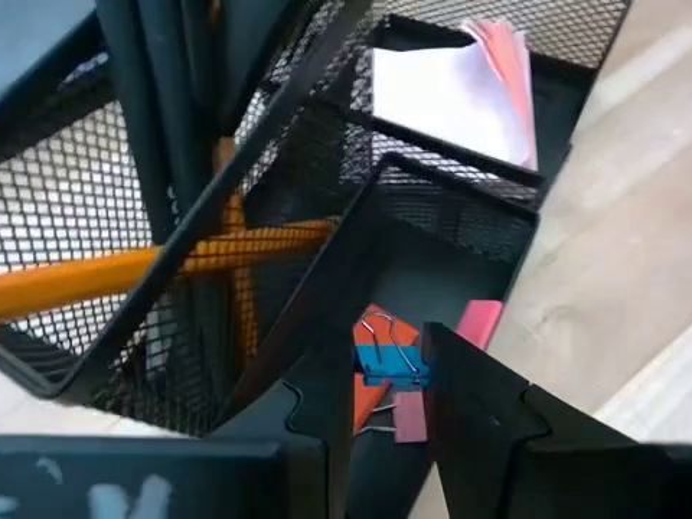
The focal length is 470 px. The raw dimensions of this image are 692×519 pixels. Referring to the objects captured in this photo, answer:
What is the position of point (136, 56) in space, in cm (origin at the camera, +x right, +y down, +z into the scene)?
(-4.8, -4.6, 10.5)

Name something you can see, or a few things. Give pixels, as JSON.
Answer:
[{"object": "orange pencil", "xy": [55, 289]}]

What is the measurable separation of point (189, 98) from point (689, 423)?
0.175m

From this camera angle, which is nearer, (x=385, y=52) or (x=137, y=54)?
(x=137, y=54)

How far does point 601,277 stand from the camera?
17.3 cm

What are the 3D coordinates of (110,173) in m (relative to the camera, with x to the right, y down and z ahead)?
(-0.108, -0.039, 0.211)

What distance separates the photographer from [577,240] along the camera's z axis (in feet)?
0.594

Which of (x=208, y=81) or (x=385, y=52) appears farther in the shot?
(x=385, y=52)

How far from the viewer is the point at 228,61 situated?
0.348 ft

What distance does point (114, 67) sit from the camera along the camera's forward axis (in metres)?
0.106

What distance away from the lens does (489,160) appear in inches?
5.66

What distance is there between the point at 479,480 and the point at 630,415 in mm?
111

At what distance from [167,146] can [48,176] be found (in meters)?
0.134

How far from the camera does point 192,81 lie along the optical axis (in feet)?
0.352

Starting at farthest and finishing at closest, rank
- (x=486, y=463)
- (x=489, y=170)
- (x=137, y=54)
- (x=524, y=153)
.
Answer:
(x=524, y=153), (x=489, y=170), (x=137, y=54), (x=486, y=463)

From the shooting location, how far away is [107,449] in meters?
0.034

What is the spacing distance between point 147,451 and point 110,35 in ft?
0.335

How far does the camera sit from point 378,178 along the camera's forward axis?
16.5 cm
